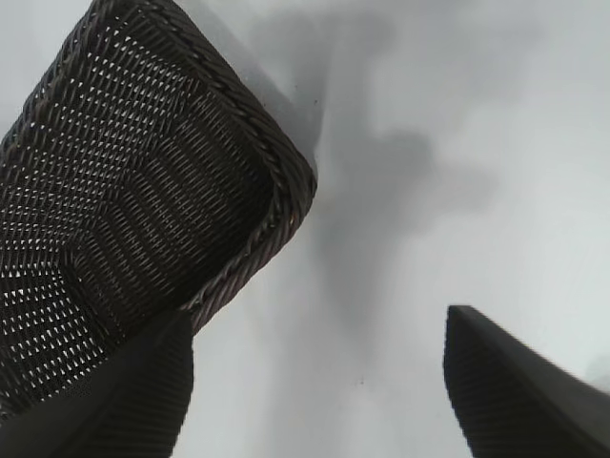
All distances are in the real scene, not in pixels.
How far does point 345,434 sit from point 521,291? -> Going straight from point 521,291 to point 345,434 covers 0.145 metres.
Point 521,291 vs point 296,398: is the first one nearer the camera? -> yes
Estimate how far point 72,301 lies from point 254,353 in the physical scene. -> Measured in 3D, the distance from point 254,353 to point 72,301 is 0.165 metres.
Give the 3D distance separating point 296,398 and point 231,120. -> Point 231,120 lies at a distance from point 296,398 of about 0.207 metres.
Depth order question: does point 231,120 come after point 345,434 going away from the camera? -> yes
What is the depth value of point 413,74? -> Point 413,74 sits 0.319 metres from the camera.
Depth to point 72,301, please. -> From the lens, point 72,301 is about 0.403 metres away.
For this image, determine the depth of point 254,353. -> From the viewpoint of this photo, point 254,353 is 0.353 metres away.
